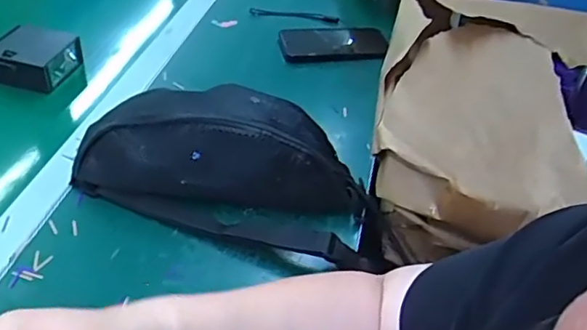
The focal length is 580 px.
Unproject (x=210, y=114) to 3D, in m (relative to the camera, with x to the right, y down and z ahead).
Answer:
(-0.077, -0.047, 0.537)

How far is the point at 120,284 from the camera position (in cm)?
51.0

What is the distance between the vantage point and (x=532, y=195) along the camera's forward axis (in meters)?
0.53

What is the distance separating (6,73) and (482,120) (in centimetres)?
56.1

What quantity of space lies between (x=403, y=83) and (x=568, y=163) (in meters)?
0.18

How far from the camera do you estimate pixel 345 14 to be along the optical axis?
0.93m

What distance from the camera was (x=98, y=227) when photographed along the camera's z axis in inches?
21.95

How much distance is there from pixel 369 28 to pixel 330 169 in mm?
389

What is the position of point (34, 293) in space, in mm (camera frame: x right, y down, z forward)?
(-223, 110, 496)

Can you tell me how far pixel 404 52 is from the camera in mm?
612

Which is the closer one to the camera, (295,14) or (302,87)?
(302,87)

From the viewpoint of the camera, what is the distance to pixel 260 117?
1.788 feet

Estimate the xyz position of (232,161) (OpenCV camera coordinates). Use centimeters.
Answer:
(-5.8, -0.3, 55.4)

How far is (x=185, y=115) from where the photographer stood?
21.14 inches

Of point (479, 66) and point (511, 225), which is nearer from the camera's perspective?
point (511, 225)

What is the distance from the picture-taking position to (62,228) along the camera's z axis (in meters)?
0.55

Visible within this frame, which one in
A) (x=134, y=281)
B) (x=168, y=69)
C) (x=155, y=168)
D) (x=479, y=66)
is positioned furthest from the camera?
(x=168, y=69)

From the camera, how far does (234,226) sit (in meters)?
0.56

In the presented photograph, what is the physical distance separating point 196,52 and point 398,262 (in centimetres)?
40.6

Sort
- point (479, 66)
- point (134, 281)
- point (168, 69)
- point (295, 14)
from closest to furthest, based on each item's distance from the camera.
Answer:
point (134, 281) → point (479, 66) → point (168, 69) → point (295, 14)

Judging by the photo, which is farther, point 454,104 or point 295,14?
point 295,14

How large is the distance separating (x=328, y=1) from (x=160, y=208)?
536mm

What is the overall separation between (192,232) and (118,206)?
85mm
